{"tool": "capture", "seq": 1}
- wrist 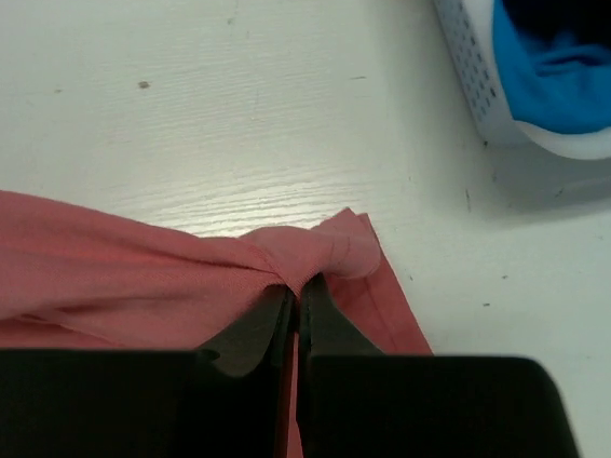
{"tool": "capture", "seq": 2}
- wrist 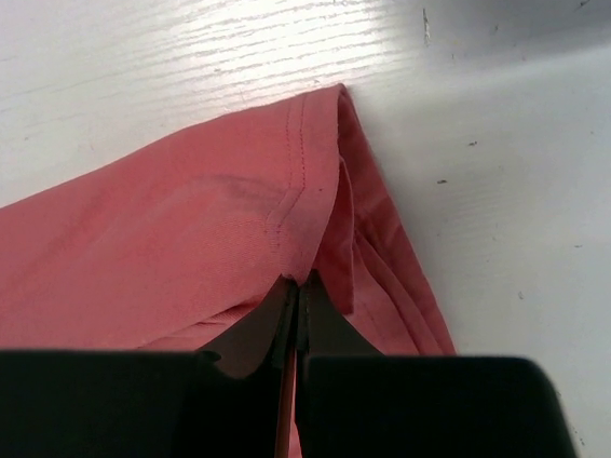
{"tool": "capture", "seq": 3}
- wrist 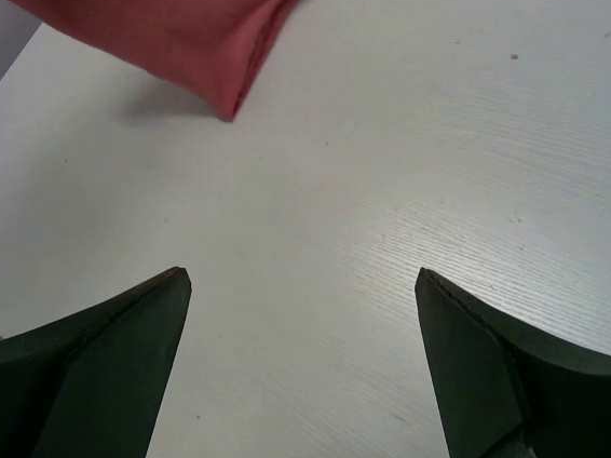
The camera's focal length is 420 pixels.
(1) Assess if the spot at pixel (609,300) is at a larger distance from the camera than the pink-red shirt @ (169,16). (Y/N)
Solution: N.
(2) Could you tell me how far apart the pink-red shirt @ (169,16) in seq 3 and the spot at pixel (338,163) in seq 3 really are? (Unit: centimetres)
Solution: 22.0
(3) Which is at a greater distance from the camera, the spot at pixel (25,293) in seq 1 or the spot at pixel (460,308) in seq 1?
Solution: spot at pixel (460,308) in seq 1
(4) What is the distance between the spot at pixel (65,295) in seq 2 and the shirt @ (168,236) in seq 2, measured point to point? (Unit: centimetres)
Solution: 8.8
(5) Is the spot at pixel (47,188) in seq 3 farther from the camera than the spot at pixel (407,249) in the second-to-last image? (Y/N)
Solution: Y.
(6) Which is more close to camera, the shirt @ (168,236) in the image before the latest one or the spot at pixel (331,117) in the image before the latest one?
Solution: spot at pixel (331,117) in the image before the latest one
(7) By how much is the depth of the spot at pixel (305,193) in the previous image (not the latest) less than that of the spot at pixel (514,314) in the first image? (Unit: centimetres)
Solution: 8.6
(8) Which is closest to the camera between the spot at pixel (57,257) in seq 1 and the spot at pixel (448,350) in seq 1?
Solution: spot at pixel (57,257) in seq 1
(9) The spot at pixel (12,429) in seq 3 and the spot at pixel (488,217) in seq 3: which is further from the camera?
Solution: spot at pixel (488,217) in seq 3
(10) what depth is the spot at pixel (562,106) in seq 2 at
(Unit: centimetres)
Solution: 18.1
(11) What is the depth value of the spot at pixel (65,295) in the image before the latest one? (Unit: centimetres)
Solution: 25.1
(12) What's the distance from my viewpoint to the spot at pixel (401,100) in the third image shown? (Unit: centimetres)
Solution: 40.0
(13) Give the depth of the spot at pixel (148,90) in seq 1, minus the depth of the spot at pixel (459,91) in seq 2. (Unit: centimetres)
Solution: 9.6
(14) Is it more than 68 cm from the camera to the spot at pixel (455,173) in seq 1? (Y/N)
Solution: N.
